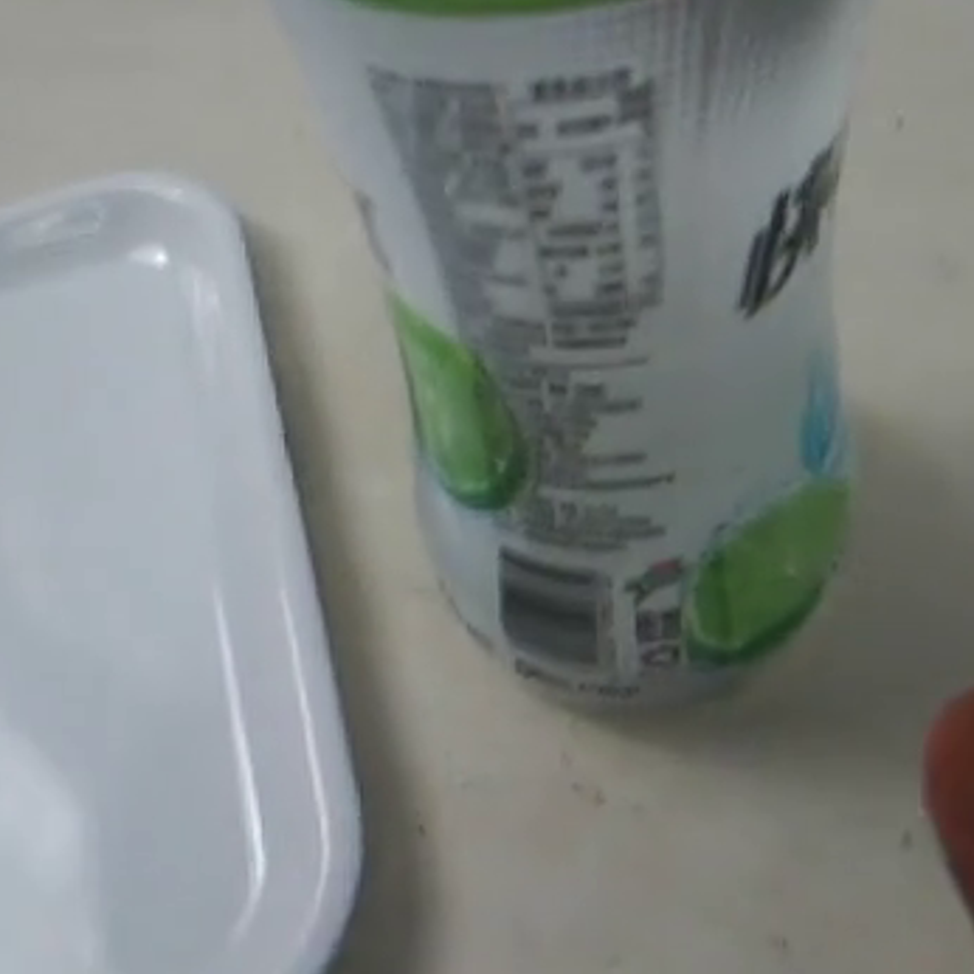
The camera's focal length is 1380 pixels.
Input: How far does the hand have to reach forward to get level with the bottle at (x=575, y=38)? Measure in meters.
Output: 0.028 m.
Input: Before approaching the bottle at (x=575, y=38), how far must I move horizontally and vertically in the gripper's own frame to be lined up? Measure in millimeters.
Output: The gripper should go 13 mm to the right and 64 mm up.
